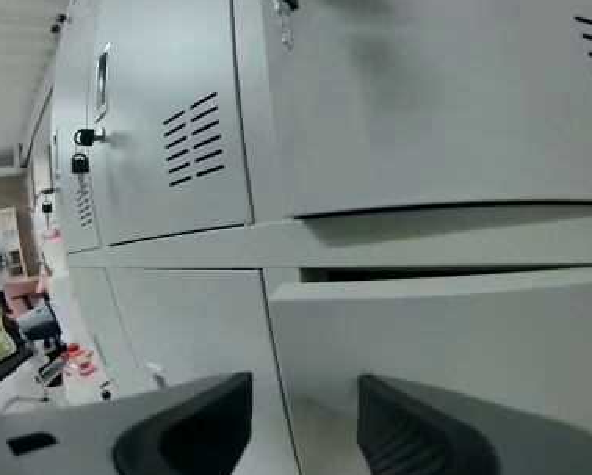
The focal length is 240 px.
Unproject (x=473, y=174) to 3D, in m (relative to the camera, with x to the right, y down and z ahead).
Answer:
(0.077, -0.029, 0.088)

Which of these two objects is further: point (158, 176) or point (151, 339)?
point (151, 339)

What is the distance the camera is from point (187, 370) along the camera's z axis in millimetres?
233

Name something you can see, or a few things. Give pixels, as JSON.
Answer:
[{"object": "door", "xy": [483, 353]}]

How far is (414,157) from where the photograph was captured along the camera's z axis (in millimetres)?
97

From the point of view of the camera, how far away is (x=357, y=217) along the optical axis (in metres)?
0.123

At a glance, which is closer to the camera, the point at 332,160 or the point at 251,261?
the point at 332,160

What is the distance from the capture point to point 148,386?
0.309 meters

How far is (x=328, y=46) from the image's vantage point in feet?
0.340

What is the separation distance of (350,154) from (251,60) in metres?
0.100

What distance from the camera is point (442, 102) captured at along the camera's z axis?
8.9cm

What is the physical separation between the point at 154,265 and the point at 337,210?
0.653 feet

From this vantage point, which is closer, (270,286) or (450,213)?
(450,213)

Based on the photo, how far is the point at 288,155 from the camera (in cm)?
12.2

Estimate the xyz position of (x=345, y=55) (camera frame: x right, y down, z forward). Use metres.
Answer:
(0.024, -0.090, 0.101)

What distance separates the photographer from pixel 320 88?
4.30 inches

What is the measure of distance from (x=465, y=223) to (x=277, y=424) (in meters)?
0.222

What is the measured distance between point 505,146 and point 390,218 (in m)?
0.063
